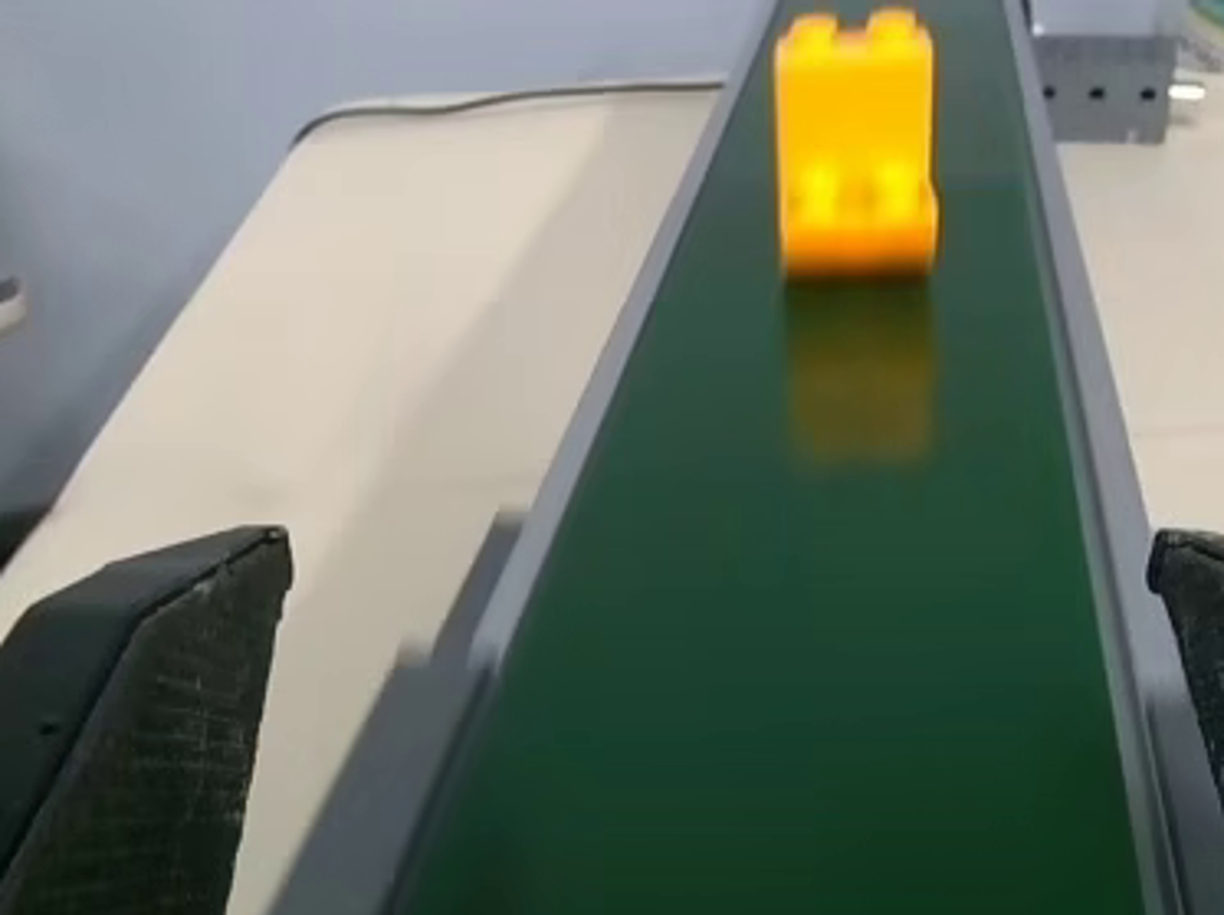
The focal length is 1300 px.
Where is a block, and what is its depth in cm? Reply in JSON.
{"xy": [854, 90], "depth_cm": 24.2}
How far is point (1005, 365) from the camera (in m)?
0.208
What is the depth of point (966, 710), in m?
0.143
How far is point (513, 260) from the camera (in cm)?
51.1
